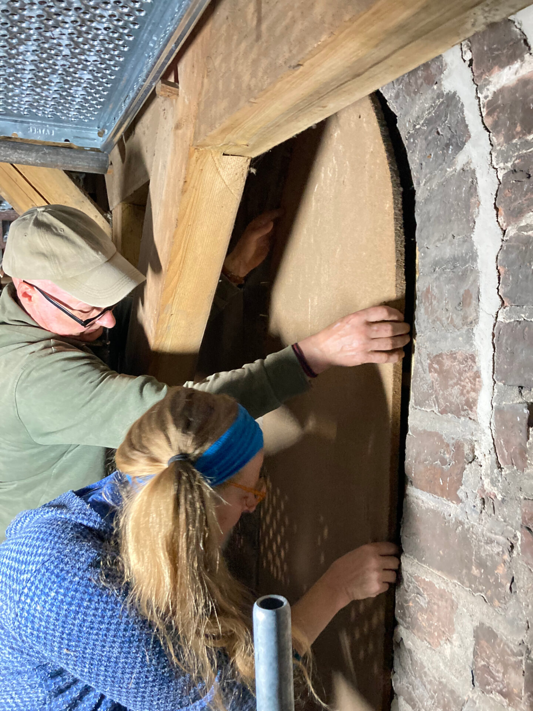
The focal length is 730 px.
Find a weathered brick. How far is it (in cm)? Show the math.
Pixel: (458, 551)
Edges: (404, 515), (509, 584)
Size in pixels = sqrt((509 - 404)^2 + (584 - 515)^2) = 126 px
Physical size: about 17.4 cm
Depth = focal length * physical size / size in pixels = 730 * 17.4 / 126 = 100.8 cm
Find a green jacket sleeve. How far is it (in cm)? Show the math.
Pixel: (121, 399)
Edges: (17, 403), (307, 382)
Size in pixels = sqrt((307 - 17)^2 + (403 - 382)^2) = 291 px
Physical size: about 54.7 cm
Depth = focal length * physical size / size in pixels = 730 * 54.7 / 291 = 137.2 cm
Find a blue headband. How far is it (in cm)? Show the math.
Pixel: (228, 450)
Edges: (200, 473), (258, 426)
Size in pixels = sqrt((258 - 200)^2 + (473 - 426)^2) = 75 px
Physical size: about 12.1 cm
Depth = focal length * physical size / size in pixels = 730 * 12.1 / 75 = 117.8 cm
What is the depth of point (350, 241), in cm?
125.4
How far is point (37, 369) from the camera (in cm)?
138.8
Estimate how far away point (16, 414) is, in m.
1.421
